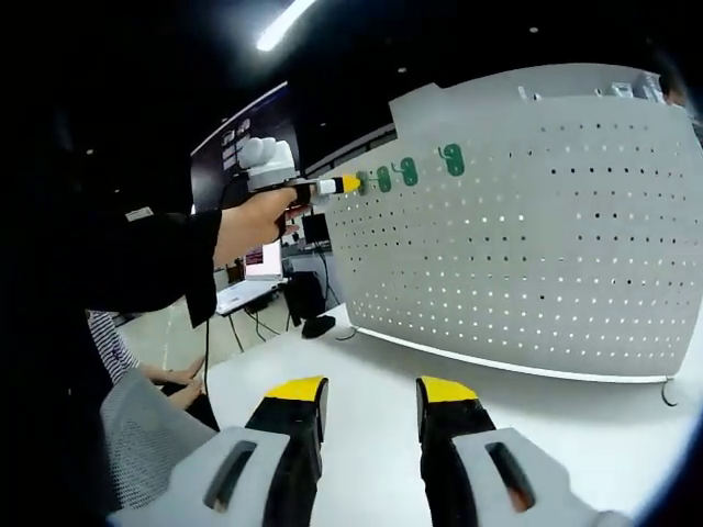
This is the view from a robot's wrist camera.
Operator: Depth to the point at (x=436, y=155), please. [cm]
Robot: Approx. 28.4 cm
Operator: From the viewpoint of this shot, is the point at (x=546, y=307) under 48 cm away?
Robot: Yes
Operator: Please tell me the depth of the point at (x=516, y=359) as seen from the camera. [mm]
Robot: Approx. 277 mm
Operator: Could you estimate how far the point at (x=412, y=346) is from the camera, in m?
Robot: Approx. 0.436 m
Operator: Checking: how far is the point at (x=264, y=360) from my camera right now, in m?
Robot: Approx. 0.476 m
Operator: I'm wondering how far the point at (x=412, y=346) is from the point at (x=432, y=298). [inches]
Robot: Approx. 5.0 in
